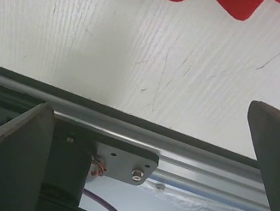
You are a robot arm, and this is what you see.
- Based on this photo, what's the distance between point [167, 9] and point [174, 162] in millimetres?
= 211
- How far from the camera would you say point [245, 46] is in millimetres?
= 243
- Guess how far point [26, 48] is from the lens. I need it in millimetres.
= 279
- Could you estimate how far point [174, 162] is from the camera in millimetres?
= 392
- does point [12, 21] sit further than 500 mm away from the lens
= No.
